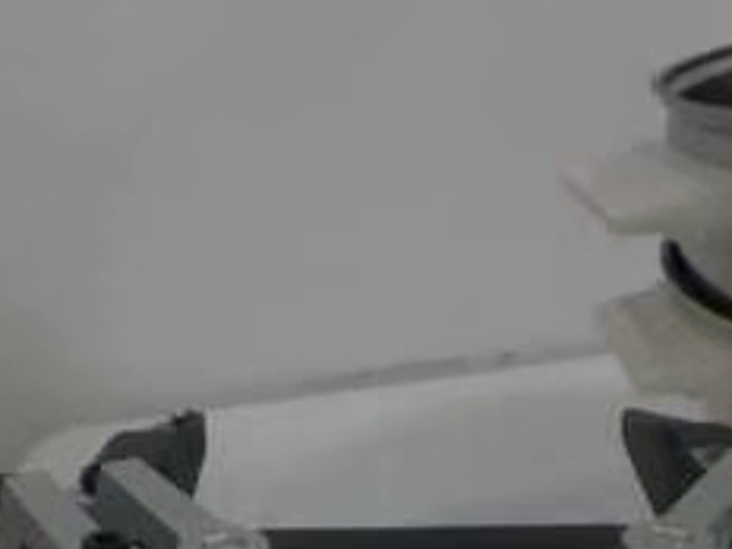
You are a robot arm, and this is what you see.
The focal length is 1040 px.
**Question:** Pick the farther one: the point at (509, 276) or the point at (657, 178).
**Answer:** the point at (509, 276)

**Question:** From where the camera stands, is the point at (503, 478) or the point at (364, 190) closer?
**Answer:** the point at (503, 478)

**Question:** How far into the scene is the point at (162, 399), counting from the camera? (Unit: millimetres)
**Answer:** 736 mm

